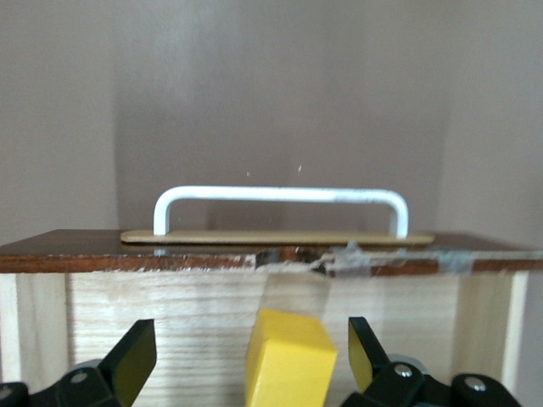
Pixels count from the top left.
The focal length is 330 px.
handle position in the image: column 281, row 194
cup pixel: no cup in view
